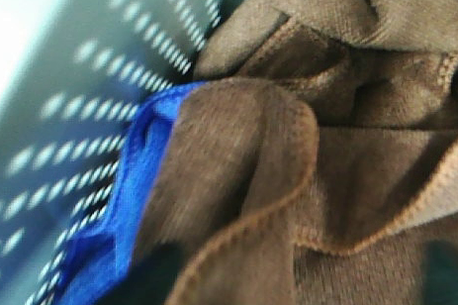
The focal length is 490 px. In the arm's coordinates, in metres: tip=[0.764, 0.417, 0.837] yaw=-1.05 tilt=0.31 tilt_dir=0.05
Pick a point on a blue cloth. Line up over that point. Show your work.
Blue cloth: at (96, 264)
Spot straight below the gripper: (288, 249)
Offset right in the picture ≈ -0.054 m
Offset up in the picture ≈ -0.004 m
Picture right, in the arm's axes = (cos(yaw), sin(yaw)) = (cos(-1.05), sin(-1.05)) = (0.498, -0.867)
Picture up, in the arm's axes = (-sin(yaw), cos(yaw)) = (0.867, 0.498)
Move = offset right × picture right + offset up × picture up = -0.054 × (0.498, -0.867) + (-0.004) × (0.867, 0.498) = (-0.030, 0.045) m
Goal = tip + move = (0.764, 0.417) + (-0.030, 0.045) = (0.734, 0.462) m
Length of the move = √((-0.030)² + 0.045²) = 0.054 m
Lined up already (within 0.02 m)? 0.054 ≥ 0.02, so no
